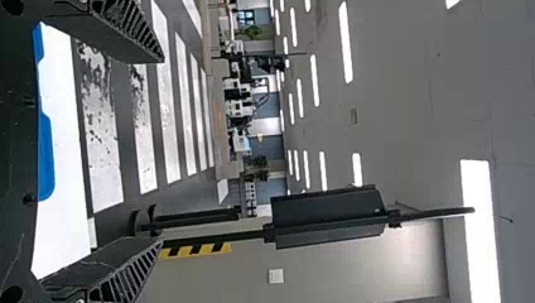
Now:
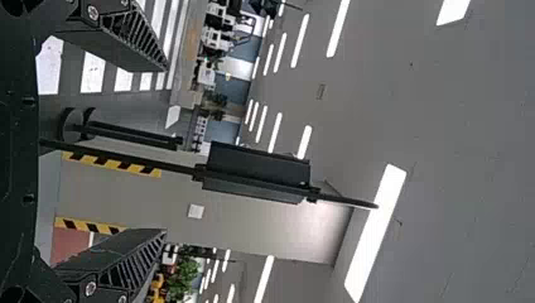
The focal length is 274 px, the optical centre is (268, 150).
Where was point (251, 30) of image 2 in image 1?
[267, 89]
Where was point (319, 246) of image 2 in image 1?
[423, 275]
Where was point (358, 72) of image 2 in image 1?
[385, 83]
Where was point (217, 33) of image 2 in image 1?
[238, 102]
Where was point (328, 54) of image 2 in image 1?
[348, 80]
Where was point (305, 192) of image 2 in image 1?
[384, 219]
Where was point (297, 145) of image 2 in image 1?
[351, 176]
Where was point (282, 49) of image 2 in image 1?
[301, 94]
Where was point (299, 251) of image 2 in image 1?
[402, 289]
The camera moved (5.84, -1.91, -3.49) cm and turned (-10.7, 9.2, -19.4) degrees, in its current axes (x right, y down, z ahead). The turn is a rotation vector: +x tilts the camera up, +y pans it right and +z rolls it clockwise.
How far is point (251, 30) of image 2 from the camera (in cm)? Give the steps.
In image 1: (267, 89)
Lens distortion: small
Without the rotation = (267, 89) rotated by (10.7, -9.2, 19.4) degrees = (253, 28)
Disparity in x = 253 - 251 = 2 px, too small to triangulate
Depth by eye ~ 1071.8 cm
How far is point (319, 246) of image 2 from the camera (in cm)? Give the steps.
In image 1: (423, 275)
Lens distortion: small
Without the rotation = (423, 275) rotated by (10.7, -9.2, 19.4) degrees = (327, 244)
Disparity in x = 327 - 319 = 8 px, too small to triangulate
Depth by eye ~ 278.9 cm
